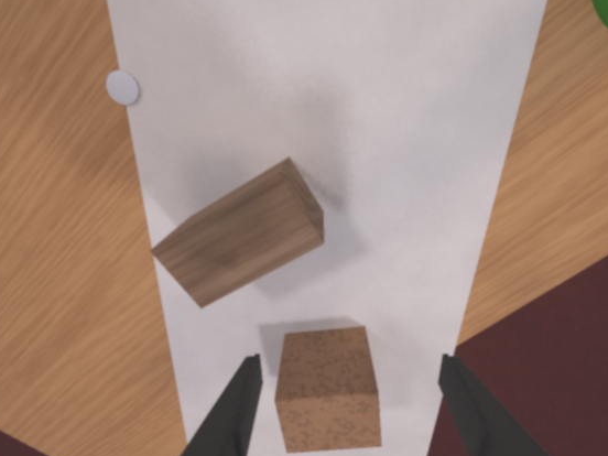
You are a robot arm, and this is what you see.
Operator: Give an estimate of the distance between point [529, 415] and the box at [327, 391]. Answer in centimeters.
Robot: roughly 198.8 centimeters
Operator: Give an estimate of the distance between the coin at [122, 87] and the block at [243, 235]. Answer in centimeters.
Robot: roughly 12.7 centimeters
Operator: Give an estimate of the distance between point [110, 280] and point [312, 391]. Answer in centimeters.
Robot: roughly 18.5 centimeters
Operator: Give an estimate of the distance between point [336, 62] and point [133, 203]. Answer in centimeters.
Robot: roughly 17.5 centimeters
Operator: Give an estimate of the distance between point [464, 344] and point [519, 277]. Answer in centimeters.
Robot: roughly 137.6 centimeters
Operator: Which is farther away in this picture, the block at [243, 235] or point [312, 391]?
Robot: point [312, 391]
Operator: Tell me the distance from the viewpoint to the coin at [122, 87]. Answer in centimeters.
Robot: roughly 18.9 centimeters
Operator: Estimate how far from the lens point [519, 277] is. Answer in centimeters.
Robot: roughly 22.9 centimeters
